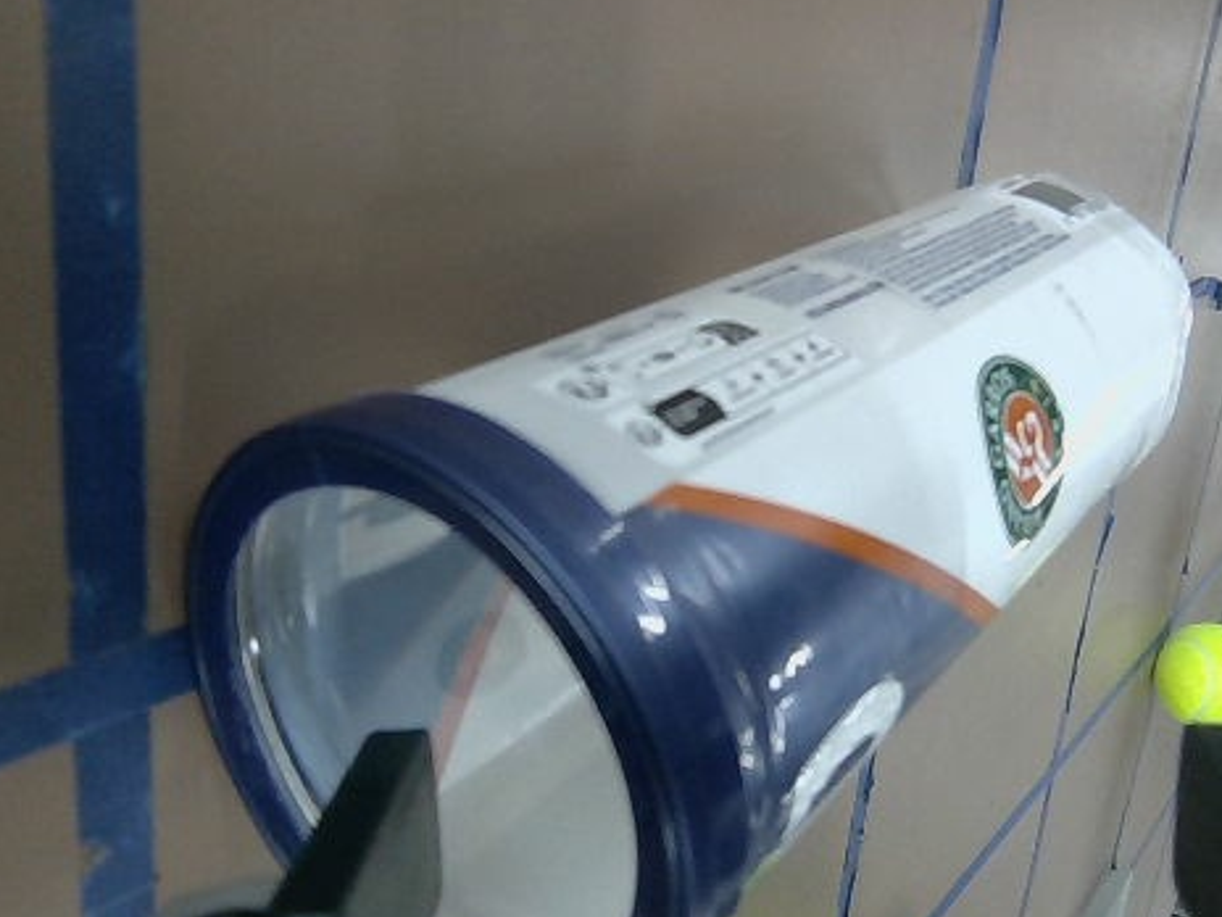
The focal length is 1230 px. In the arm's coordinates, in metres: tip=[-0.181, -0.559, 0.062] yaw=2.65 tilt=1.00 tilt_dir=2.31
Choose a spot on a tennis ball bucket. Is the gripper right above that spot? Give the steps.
Tennis ball bucket: at (657, 559)
Spot straight below the gripper: (540, 620)
Gap right in the picture ≈ -0.025 m, after correcting for the viewing angle (in raw pixels, the point is right of the landing spot)
Gap up in the picture ≈ 0.040 m
Picture right, in the arm's axes = (cos(yaw), sin(yaw)) = (cos(2.65), sin(2.65)) = (-0.882, 0.472)
Picture up, in the arm's axes = (-sin(yaw), cos(yaw)) = (-0.472, -0.882)
Move = gap right × picture right + gap up × picture up = -0.025 × (-0.882, 0.472) + 0.040 × (-0.472, -0.882) = (0.003, -0.047) m
Goal = tip + move = (-0.181, -0.559) + (0.003, -0.047) = (-0.178, -0.606) m
Length of the move = √(0.003² + (-0.047)²) = 0.047 m
Lined up (within 0.02 m)? 0.047 ≥ 0.02, so no
